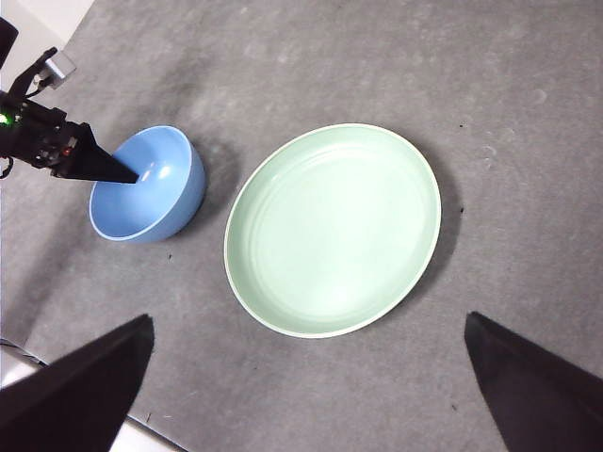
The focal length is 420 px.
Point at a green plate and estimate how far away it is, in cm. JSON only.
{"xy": [334, 225], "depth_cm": 38.5}
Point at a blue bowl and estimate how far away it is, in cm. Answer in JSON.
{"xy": [145, 211], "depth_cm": 49.8}
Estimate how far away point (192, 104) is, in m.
0.555
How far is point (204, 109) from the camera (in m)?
0.540
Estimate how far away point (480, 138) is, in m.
0.364
